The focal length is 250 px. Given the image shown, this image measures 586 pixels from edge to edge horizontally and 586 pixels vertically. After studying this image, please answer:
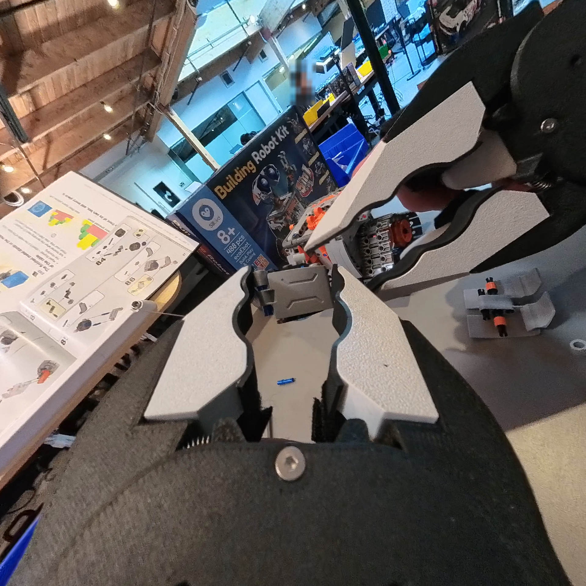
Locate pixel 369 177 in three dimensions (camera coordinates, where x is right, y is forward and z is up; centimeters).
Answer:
(3.7, 11.9, 5.6)

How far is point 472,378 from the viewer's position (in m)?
0.193

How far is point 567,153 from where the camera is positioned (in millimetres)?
105

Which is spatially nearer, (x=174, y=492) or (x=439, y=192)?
(x=174, y=492)

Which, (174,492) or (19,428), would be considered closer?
(174,492)

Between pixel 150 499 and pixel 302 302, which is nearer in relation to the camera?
pixel 150 499

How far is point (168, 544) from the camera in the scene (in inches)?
1.56

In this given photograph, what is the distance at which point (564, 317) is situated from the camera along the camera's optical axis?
182mm

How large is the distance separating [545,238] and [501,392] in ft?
0.386

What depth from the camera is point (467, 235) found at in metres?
0.120

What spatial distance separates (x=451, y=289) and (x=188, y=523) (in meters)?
0.285

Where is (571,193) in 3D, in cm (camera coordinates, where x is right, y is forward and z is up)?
(12.5, 11.0, 4.4)

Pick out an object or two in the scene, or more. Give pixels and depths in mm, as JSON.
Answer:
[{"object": "pale grey table", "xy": [507, 378], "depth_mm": 179}, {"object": "kit box", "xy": [253, 215], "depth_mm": 412}, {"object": "open instruction booklet", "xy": [79, 253], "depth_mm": 349}, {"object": "half-built robot model", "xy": [377, 241], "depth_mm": 276}, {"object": "loose blue pin", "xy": [286, 381], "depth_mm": 307}]

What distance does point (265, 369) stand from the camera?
0.355 metres

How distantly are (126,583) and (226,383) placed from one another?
3.8 centimetres

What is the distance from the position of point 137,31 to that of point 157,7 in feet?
1.591

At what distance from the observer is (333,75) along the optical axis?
2.635 metres

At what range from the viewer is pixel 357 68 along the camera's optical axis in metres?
3.152
